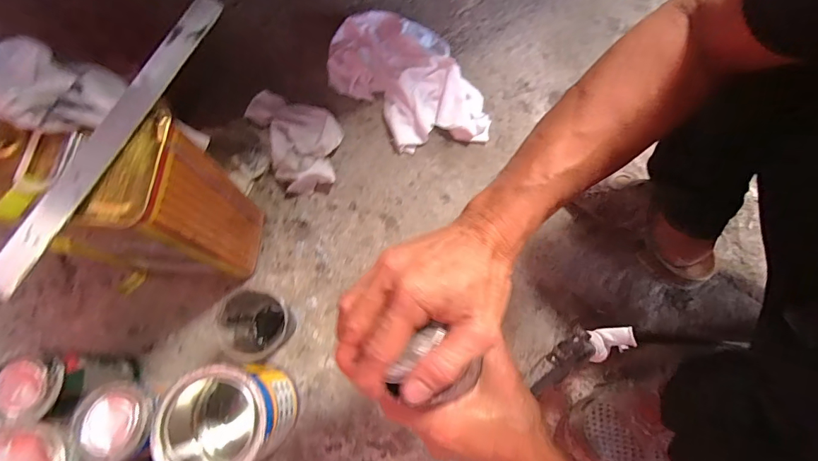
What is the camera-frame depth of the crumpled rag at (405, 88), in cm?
63.4
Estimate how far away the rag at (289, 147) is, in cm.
59.7
